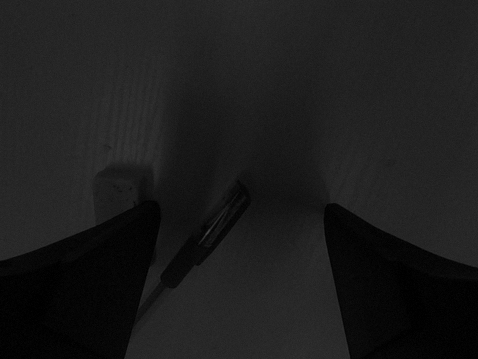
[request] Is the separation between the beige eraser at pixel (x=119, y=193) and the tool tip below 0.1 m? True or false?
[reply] True
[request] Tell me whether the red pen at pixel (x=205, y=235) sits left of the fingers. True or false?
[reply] True
